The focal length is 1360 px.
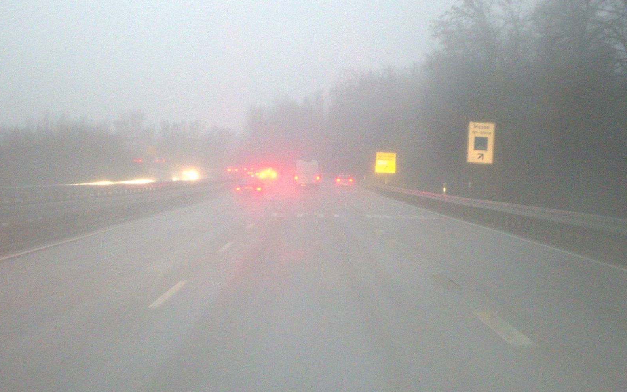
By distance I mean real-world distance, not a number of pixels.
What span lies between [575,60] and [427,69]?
6658mm

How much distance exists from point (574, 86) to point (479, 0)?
18.9ft

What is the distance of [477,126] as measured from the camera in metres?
61.7

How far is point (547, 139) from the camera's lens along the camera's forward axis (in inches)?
2415

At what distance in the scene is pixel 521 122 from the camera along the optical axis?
61.4 m

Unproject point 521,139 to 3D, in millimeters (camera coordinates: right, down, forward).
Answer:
(9439, -2528, 61482)

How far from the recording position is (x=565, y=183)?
6114 centimetres

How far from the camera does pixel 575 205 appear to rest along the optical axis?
6110 centimetres

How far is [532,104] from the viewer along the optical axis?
201 ft

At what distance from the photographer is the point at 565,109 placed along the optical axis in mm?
61127

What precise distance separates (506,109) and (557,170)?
3.61 m

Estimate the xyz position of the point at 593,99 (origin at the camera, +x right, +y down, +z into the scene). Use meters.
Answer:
(12.64, -4.30, 61.04)

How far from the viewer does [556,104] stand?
6119cm

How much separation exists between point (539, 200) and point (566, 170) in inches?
72.5

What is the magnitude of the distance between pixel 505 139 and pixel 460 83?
324 centimetres

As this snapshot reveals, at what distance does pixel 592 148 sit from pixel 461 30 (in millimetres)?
7951

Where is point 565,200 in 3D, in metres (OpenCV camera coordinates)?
(11.40, 0.23, 61.14)

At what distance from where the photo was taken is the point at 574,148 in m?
61.1
